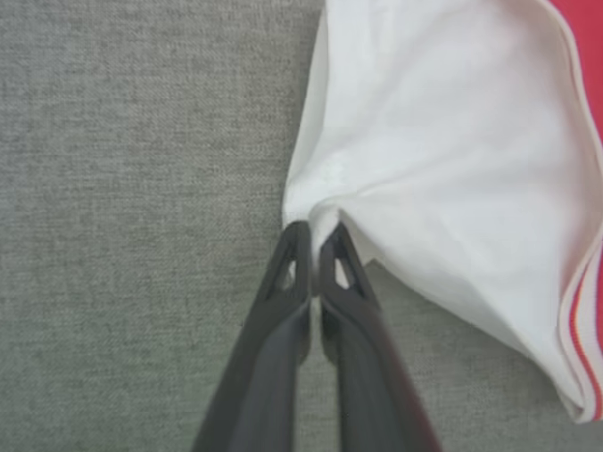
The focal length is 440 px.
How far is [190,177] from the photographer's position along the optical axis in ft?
0.41

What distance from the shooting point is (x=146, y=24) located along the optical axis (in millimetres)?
121

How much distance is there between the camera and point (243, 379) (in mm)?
65

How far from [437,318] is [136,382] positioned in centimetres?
9.3

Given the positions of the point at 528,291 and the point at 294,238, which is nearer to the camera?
the point at 294,238

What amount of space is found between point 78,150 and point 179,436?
0.09 meters

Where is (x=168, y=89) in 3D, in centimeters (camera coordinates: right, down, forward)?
(-3.8, -3.9, 12.2)

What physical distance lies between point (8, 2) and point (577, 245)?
192 mm

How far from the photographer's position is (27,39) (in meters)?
0.12

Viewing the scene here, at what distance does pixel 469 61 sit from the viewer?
0.14 meters

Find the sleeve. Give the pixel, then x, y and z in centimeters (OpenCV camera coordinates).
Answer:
(443, 157), at (4.5, -2.2, 13.7)

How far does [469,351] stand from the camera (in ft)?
0.48

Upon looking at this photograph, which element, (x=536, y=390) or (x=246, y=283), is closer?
(x=246, y=283)

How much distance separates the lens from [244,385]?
65 mm

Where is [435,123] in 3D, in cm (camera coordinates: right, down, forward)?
(4.2, -3.3, 13.6)

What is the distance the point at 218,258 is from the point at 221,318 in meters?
0.02

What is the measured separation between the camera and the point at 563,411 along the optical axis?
154 millimetres
